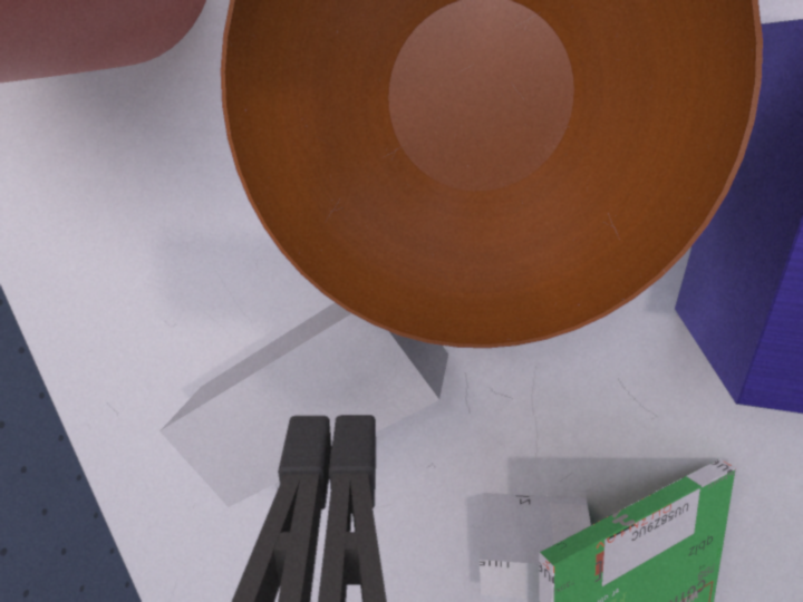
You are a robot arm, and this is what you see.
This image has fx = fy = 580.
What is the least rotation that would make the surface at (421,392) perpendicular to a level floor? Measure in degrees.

90 degrees

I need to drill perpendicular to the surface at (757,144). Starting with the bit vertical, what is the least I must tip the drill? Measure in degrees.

90 degrees

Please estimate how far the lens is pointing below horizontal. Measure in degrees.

65 degrees

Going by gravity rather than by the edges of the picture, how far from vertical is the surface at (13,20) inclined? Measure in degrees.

2 degrees

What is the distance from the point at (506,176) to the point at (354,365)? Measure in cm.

9.2 centimetres

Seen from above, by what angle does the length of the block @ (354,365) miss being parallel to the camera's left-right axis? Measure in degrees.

35 degrees

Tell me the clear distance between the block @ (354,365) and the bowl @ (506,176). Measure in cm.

0.7 centimetres

